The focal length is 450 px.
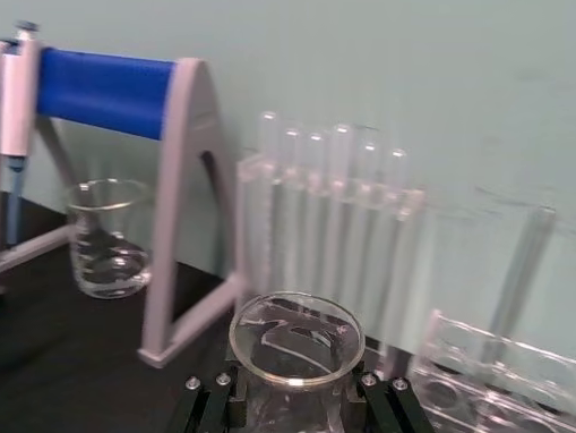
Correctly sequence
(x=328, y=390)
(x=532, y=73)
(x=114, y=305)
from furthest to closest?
1. (x=114, y=305)
2. (x=532, y=73)
3. (x=328, y=390)

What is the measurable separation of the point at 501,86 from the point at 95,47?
0.466 metres

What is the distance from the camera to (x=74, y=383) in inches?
15.47

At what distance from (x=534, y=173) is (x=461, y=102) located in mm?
77

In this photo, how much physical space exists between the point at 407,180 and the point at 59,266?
0.443 m

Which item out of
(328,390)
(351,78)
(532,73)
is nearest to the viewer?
(328,390)

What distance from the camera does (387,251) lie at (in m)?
0.425

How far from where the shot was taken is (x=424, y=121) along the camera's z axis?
0.370 metres

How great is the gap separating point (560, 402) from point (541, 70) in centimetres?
27.2

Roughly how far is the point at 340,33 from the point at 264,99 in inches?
3.98

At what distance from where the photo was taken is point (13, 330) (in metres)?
0.450

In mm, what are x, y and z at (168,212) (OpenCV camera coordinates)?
(-104, -4, 385)

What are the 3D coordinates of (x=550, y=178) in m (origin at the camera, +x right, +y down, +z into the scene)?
(0.196, -0.029, 0.337)

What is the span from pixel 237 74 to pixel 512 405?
1.291 feet

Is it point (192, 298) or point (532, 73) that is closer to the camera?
point (532, 73)

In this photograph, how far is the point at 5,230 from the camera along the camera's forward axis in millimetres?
584

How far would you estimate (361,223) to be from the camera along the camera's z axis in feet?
1.403

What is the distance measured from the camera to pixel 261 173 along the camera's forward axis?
399 mm

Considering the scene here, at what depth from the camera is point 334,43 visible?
0.385 m

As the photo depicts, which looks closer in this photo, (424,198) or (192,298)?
(424,198)

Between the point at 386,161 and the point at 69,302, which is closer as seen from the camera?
the point at 386,161

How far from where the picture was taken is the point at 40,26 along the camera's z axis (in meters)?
0.582

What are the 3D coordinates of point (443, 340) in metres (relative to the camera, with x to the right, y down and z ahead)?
(0.141, 0.113, 0.412)
